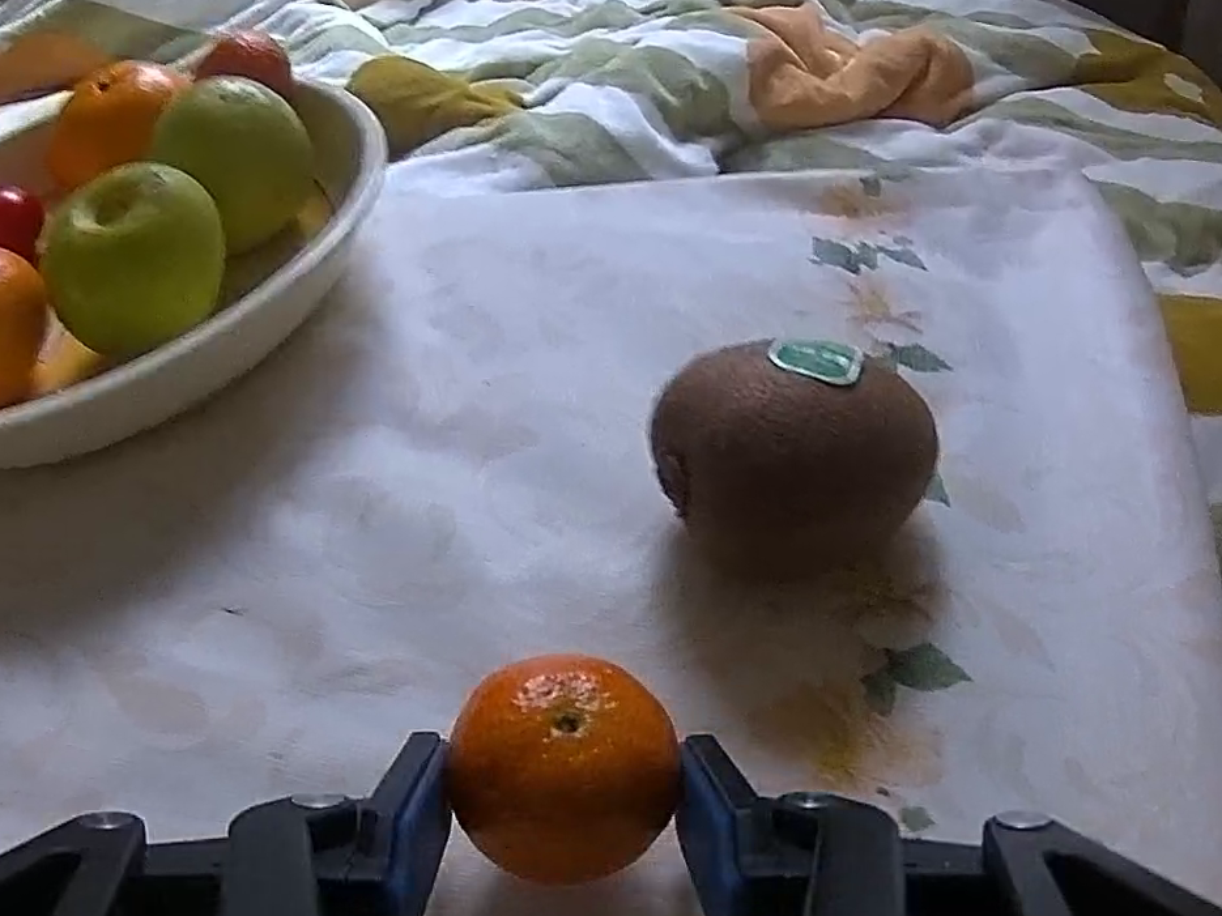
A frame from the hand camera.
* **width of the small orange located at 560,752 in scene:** 31mm
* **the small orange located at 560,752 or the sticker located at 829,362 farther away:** The sticker
